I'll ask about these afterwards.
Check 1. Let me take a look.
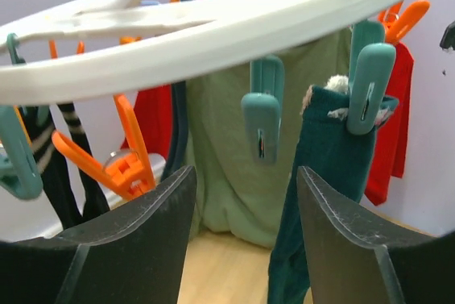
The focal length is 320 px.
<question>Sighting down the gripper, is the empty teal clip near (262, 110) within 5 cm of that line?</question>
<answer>Yes.</answer>
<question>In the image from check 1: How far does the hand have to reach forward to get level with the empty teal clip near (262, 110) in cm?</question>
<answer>2.4 cm.</answer>
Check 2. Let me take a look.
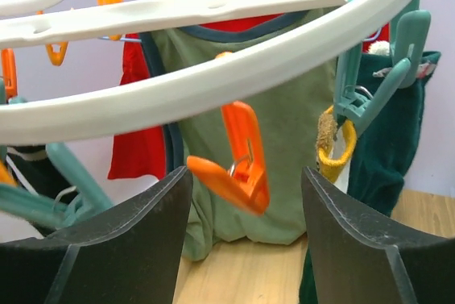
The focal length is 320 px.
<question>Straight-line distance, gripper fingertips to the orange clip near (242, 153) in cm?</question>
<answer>1.3 cm.</answer>
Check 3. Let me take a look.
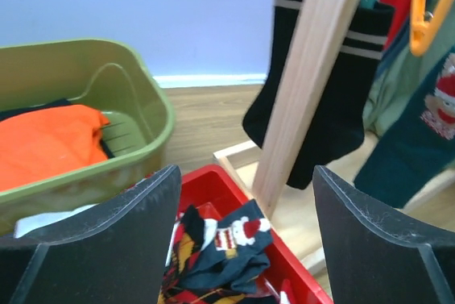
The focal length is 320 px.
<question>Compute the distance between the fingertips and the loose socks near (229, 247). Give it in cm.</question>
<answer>27.4 cm.</answer>
